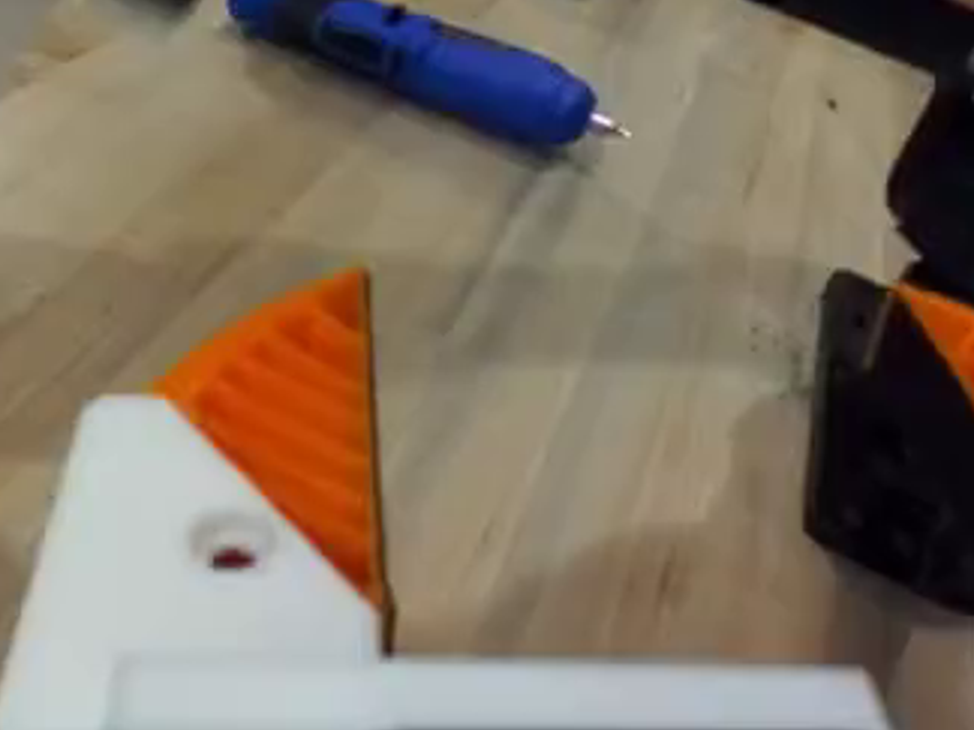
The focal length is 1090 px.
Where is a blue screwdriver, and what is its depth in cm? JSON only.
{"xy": [452, 70], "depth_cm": 56.9}
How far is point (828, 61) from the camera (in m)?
0.831
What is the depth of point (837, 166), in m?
0.683
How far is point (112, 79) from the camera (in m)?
0.532
